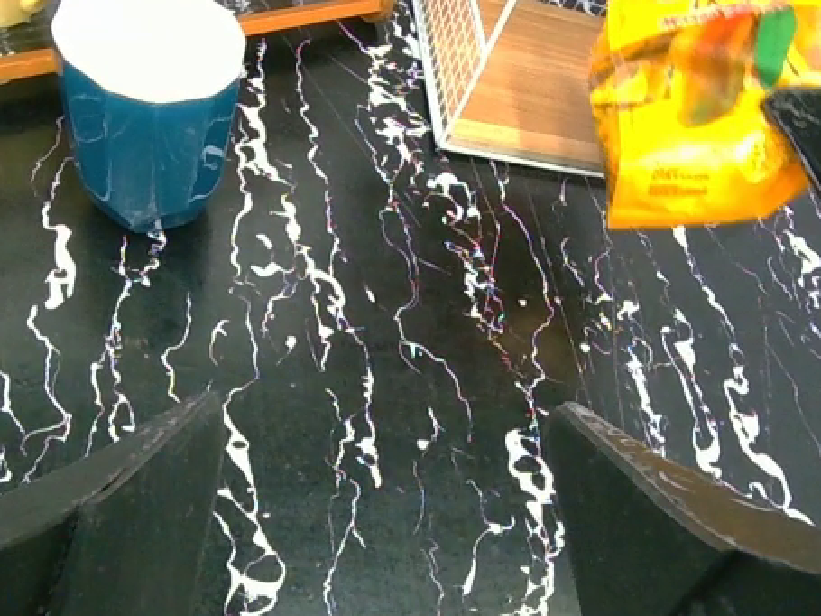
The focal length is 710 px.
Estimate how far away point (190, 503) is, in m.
0.121
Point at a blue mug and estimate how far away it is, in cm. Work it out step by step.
Pixel: (150, 51)
Edges: (68, 113), (238, 84)
Size in the image = sqrt((238 - 68)**2 + (113 - 84)**2) = 172 px
Actual size ~ 7.9 cm
Distance from the camera = focal length * actual size / size in the image = 710 * 7.9 / 172 = 32.6 cm
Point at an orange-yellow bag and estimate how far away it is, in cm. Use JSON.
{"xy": [688, 60], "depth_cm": 40.0}
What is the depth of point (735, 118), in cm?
38.0
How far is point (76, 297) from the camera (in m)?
0.360
